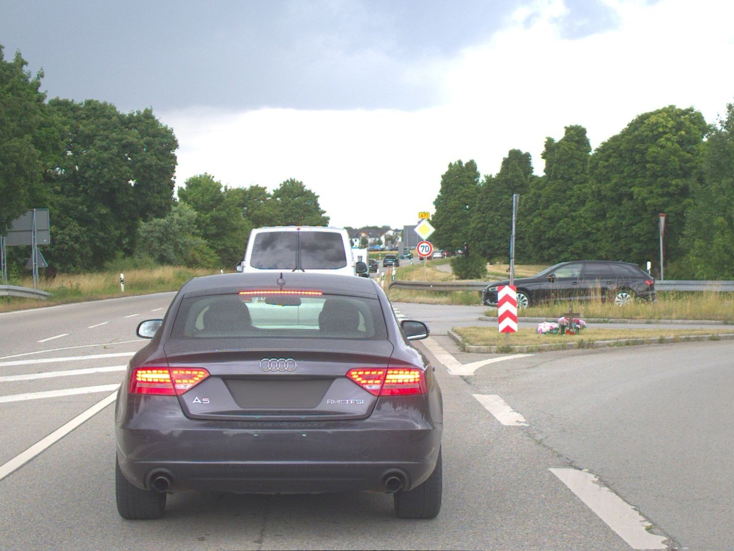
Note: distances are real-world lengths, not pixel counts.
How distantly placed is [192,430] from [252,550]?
2.36 feet

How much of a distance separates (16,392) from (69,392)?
60 centimetres

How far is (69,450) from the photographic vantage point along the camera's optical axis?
12158 millimetres

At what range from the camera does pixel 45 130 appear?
53.8m

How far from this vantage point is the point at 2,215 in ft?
172

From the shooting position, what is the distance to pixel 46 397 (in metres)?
16.6

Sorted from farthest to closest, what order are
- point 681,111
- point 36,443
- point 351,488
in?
point 681,111 > point 36,443 > point 351,488

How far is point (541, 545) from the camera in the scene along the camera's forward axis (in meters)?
8.27

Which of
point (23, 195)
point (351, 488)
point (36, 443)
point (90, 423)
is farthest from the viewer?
point (23, 195)

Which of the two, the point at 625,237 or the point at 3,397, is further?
the point at 625,237

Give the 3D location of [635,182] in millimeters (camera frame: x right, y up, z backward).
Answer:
(13388, 4612, -78511)

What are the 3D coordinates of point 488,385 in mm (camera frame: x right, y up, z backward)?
(1409, -1266, -18304)

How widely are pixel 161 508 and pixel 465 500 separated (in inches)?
83.9

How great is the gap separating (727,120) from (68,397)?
2315 inches

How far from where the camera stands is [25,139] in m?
51.2

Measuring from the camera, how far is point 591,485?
34.5ft

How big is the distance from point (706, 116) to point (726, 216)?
32.3 ft

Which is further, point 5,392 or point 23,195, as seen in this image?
point 23,195

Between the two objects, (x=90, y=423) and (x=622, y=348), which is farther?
(x=622, y=348)

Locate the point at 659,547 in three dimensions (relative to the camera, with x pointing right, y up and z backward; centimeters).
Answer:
(152, -140, -819)

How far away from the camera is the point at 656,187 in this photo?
76.9 m

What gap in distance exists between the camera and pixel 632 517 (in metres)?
9.21

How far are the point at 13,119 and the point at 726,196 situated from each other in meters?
33.8
